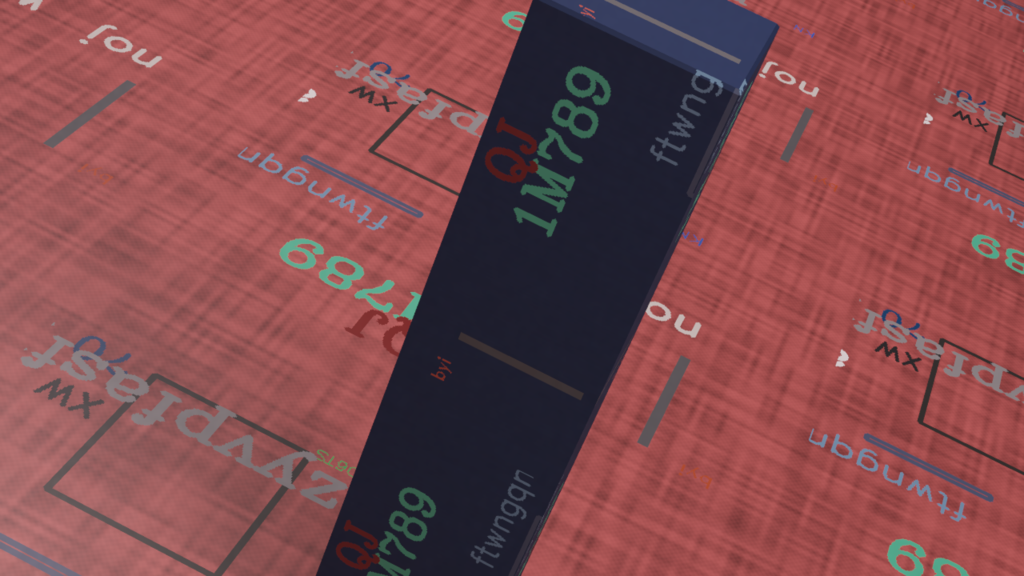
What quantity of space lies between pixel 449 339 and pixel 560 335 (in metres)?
0.026

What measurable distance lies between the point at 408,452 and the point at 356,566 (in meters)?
0.040

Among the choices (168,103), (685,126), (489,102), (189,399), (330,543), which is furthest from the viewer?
(489,102)

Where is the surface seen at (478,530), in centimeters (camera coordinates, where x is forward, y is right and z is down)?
(42.0, -0.8, 5.6)

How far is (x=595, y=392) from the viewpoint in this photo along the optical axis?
39.1cm

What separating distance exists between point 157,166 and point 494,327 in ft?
0.798

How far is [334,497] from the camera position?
506 mm

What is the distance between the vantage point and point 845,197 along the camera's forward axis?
0.737 m

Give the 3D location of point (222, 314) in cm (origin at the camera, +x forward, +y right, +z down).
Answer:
(55.2, -8.8, 0.8)

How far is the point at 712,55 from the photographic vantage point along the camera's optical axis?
1.163 feet

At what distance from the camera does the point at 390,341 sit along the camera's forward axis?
1.864 feet

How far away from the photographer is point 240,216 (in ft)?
1.949

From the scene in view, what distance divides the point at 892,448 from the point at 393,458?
247mm

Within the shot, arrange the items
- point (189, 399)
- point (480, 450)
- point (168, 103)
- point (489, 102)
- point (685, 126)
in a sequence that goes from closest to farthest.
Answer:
point (685, 126)
point (480, 450)
point (189, 399)
point (168, 103)
point (489, 102)

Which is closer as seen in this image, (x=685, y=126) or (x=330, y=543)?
(x=685, y=126)

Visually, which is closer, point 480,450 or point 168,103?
point 480,450

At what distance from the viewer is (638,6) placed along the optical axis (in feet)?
1.185

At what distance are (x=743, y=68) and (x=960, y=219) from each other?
0.424 m

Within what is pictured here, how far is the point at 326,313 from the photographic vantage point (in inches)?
22.40

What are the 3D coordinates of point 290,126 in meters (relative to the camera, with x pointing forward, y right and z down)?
(0.646, -0.079, -0.058)

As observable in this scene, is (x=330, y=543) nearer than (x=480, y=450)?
No

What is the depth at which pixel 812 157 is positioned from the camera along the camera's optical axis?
2.476 ft

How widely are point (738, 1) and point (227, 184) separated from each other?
1.095ft
